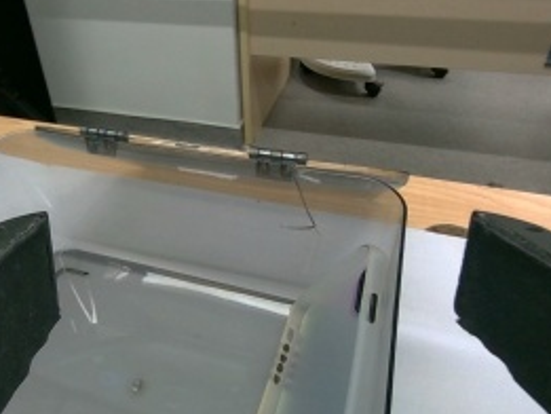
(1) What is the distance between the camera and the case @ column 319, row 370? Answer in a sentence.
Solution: The case @ column 319, row 370 sits about 25.1 cm away.
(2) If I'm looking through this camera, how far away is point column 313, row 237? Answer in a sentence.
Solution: It's 25.5 cm away.
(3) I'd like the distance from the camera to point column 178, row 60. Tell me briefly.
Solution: Around 140.3 cm.
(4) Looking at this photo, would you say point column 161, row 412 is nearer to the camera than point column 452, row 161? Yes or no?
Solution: yes
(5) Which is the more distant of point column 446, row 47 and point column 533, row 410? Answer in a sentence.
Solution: Point column 446, row 47 is farther.
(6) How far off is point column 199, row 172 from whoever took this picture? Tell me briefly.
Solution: Roughly 24.9 cm from the viewpoint.
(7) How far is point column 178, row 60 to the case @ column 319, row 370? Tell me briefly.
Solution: Roughly 131.6 cm.
